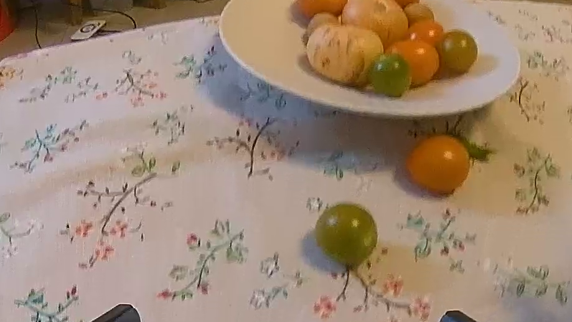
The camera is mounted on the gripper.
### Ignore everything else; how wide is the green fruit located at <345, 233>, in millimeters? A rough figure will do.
30 millimeters

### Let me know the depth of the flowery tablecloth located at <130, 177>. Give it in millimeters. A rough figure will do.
254 millimeters

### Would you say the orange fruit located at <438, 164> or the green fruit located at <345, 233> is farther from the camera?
the orange fruit

